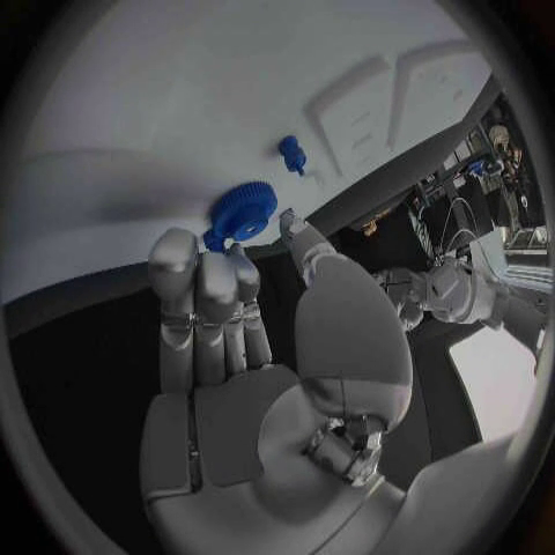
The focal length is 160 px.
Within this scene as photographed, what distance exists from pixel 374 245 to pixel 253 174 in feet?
8.871

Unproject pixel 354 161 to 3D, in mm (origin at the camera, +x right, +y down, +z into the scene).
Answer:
(86, -98, 134)

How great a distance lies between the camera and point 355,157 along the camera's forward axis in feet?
0.419

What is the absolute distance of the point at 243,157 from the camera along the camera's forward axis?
85 millimetres

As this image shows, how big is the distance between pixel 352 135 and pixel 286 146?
58 mm

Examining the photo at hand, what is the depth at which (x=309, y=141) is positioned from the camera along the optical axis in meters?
0.093

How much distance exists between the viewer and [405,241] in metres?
1.879

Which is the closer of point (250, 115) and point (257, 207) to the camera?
point (250, 115)

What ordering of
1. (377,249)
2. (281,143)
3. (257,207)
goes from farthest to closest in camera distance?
1. (377,249)
2. (257,207)
3. (281,143)

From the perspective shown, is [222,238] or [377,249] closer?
[222,238]

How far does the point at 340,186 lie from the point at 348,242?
8.387ft

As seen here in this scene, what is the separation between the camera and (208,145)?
2.57 inches

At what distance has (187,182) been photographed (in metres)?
0.080

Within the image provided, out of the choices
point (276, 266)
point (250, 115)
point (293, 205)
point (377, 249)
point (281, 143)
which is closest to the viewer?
point (250, 115)

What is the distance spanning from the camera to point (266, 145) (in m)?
0.083

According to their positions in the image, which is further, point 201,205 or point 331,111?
point 201,205

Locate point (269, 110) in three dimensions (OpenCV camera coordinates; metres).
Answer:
(-0.001, -0.067, 0.061)

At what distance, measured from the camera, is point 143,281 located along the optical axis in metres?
0.169

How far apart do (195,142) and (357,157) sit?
0.489 feet

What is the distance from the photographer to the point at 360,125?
8.3cm

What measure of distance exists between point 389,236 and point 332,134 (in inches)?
104.68

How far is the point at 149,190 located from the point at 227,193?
5.6 centimetres

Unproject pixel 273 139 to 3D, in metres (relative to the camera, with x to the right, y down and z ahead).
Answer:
(0.000, -0.067, 0.081)
